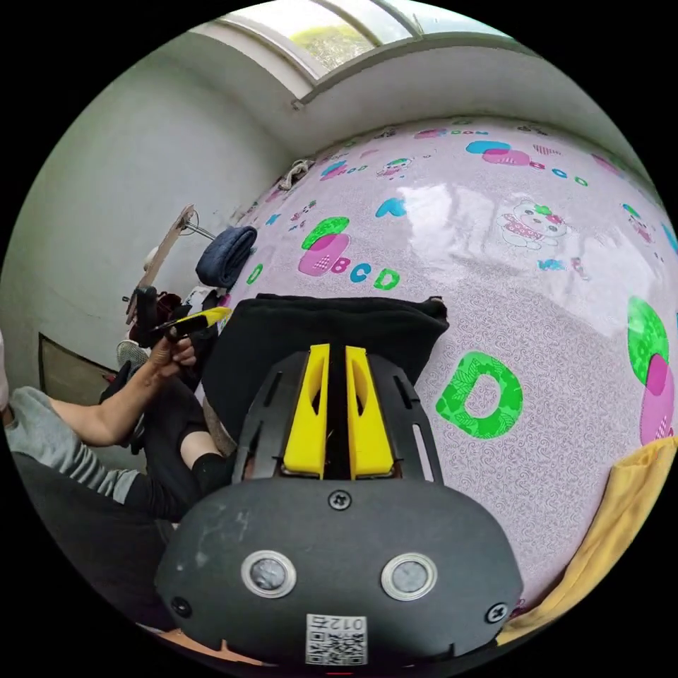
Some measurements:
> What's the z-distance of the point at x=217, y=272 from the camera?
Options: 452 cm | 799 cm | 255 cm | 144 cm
144 cm
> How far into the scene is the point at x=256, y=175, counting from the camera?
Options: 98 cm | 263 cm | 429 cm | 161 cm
263 cm
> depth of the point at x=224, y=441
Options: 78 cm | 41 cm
78 cm
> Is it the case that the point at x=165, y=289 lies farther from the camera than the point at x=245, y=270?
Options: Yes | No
Yes
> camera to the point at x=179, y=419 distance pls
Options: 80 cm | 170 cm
80 cm
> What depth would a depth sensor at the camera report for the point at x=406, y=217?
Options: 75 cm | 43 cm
75 cm
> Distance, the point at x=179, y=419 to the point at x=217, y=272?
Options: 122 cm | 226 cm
122 cm
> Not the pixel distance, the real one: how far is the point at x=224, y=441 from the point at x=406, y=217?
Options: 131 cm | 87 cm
131 cm
